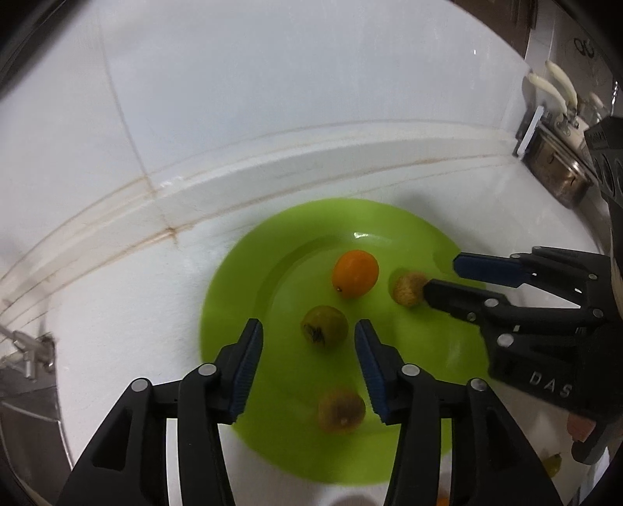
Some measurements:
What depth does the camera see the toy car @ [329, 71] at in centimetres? I don't see a toy car.
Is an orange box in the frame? No.
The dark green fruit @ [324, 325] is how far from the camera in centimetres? 13 centimetres.
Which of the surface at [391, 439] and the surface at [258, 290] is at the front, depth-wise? The surface at [391, 439].
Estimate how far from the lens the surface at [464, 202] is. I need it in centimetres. 24 centimetres.
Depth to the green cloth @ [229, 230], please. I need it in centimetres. The camera can't see the green cloth from here.
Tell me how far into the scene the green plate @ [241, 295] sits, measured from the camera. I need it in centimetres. 16 centimetres.
